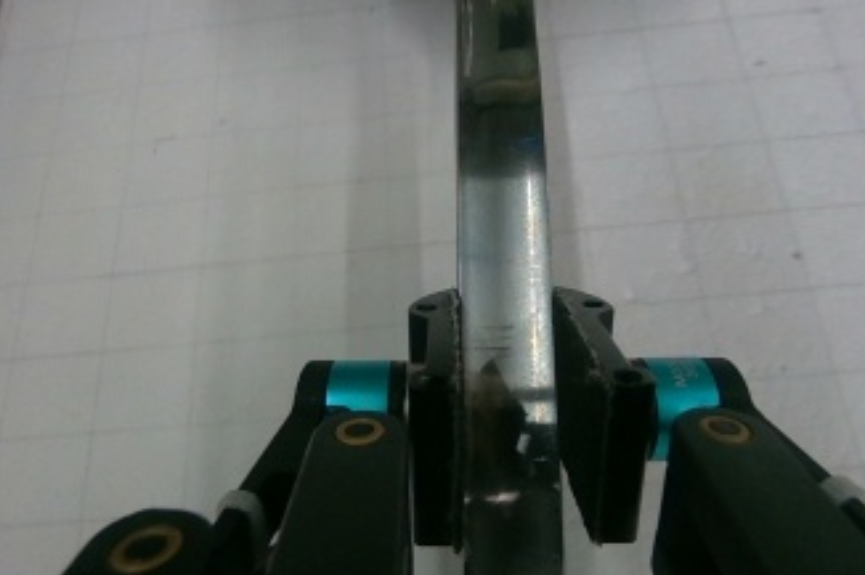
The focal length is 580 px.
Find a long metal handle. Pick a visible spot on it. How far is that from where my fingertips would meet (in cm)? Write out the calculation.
Where the fingertips would meet: pixel (491, 350), depth ≈ 11.2 cm
Long metal handle: pixel (513, 515), depth ≈ 7.7 cm
Forward = object depth − fingertip depth = 7.7 − 11.2 = -3.5 cm
Right of the fingertips ≈ 0.0 cm
Down from the fingertips ≈ 2.0 cm
Total distance = √(forward² + right² + down²) = √((-3.5)² + 0.0² + 2.0²) = 4.0 cm
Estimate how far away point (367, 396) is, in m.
0.077
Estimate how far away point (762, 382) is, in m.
0.124
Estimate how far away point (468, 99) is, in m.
0.095
